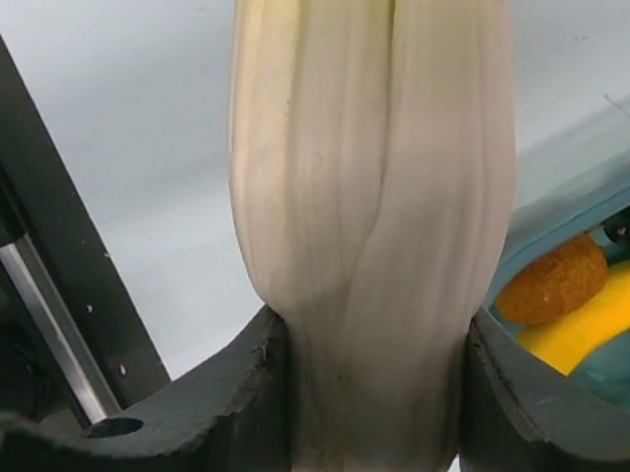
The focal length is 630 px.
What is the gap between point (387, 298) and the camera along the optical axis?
114 mm

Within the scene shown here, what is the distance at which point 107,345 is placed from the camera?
384mm

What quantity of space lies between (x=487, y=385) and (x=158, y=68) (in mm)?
286

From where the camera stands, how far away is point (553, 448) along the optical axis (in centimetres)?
6.2

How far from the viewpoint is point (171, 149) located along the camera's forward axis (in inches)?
13.61

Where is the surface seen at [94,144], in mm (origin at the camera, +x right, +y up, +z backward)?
(-115, 48, -343)

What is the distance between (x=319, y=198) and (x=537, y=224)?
0.954 feet

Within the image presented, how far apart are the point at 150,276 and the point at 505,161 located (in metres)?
0.284

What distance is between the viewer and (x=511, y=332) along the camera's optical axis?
34.4 cm

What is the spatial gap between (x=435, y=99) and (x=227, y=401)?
0.198 ft

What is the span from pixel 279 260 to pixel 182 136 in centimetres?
24.1

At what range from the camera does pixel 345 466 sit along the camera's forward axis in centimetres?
12.4

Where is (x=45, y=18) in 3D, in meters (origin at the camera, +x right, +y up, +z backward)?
(-0.132, 0.107, -0.324)

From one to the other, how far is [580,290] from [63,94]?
0.950 feet

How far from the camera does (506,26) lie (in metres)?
0.112

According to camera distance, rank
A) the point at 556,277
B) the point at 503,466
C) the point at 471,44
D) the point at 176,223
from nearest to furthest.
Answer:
the point at 503,466
the point at 471,44
the point at 556,277
the point at 176,223

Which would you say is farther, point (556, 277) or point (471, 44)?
point (556, 277)

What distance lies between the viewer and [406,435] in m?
0.120

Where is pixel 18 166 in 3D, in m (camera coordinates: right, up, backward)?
(-0.156, 0.037, -0.350)

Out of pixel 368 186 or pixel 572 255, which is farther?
pixel 572 255

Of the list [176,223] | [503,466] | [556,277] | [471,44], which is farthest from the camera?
[176,223]

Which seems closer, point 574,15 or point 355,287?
point 355,287

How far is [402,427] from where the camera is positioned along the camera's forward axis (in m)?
0.120
